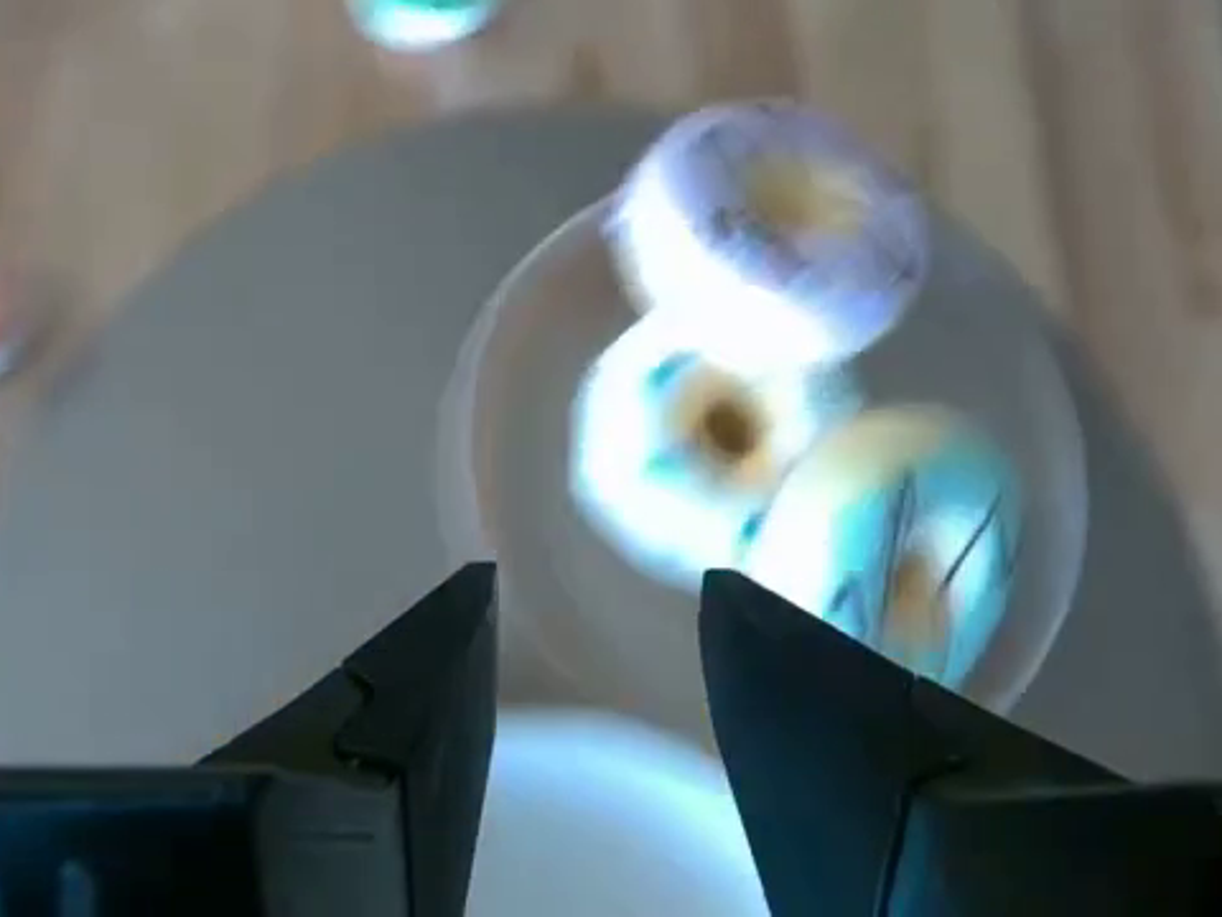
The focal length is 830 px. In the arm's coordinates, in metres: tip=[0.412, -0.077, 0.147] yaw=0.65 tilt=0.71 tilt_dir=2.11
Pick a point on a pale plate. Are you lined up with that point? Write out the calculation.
Pale plate: pixel (596, 620)
Going straight down, the gripper lands at: (542, 697)
Gap right in the picture ≈ 0.016 m
Gap up in the picture ≈ 0.023 m
Picture right, in the arm's axes = (cos(yaw), sin(yaw)) = (cos(0.65), sin(0.65)) = (0.796, 0.605)
Picture up, in the arm's axes = (-sin(yaw), cos(yaw)) = (-0.605, 0.796)
Move = gap right × picture right + gap up × picture up = 0.016 × (0.796, 0.605) + 0.023 × (-0.605, 0.796) = (-0.001, 0.028) m
Target = tip + move = (0.412, -0.077) + (-0.001, 0.028) = (0.411, -0.049) m
Length of the move = √((-0.001)² + 0.028²) = 0.028 m
Lined up (within 0.02 m)? 0.028 ≥ 0.02, so no
